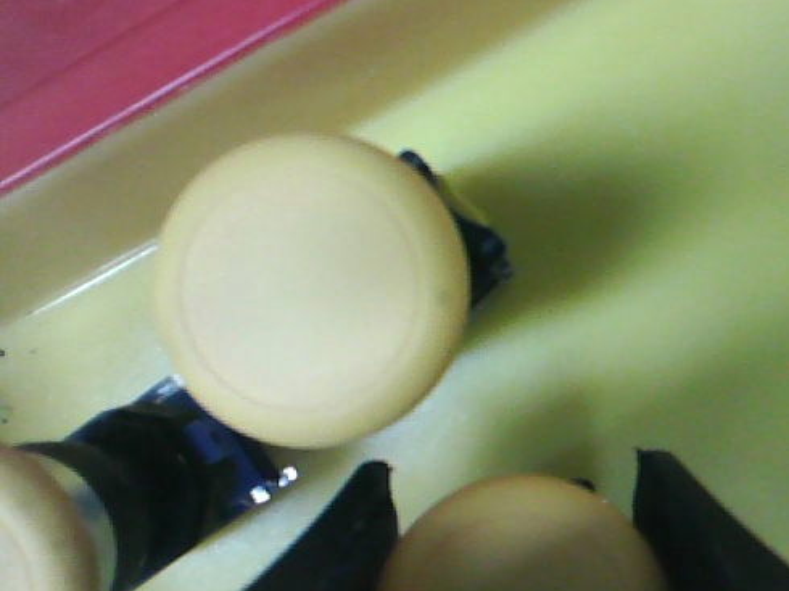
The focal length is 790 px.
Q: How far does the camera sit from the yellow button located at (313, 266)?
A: Approx. 95 mm
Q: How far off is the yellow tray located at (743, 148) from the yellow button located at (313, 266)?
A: Approx. 106 mm
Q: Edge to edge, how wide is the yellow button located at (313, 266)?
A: Approx. 38 mm
